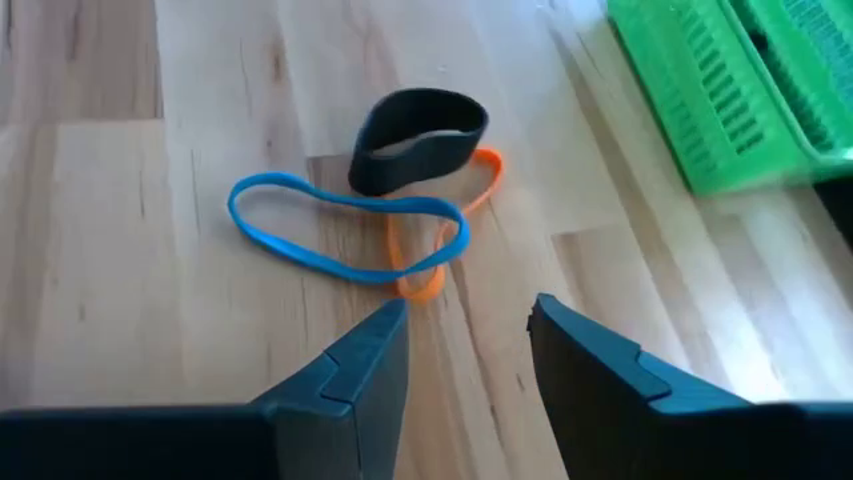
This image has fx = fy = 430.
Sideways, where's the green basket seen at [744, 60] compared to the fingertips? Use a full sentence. Centering the tool tip on the green basket seen at [744, 60] calls for a sideways translation of 11.4 centimetres to the right.
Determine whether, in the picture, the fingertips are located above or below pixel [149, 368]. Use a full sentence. The fingertips appear above pixel [149, 368] in the picture.
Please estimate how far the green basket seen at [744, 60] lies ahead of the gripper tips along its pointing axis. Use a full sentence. Only counting the approach direction, the green basket seen at [744, 60] is forward of the fingertip plane by 9.1 centimetres.
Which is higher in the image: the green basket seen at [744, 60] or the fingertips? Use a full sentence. In the image, the green basket seen at [744, 60] appears higher than the fingertips.
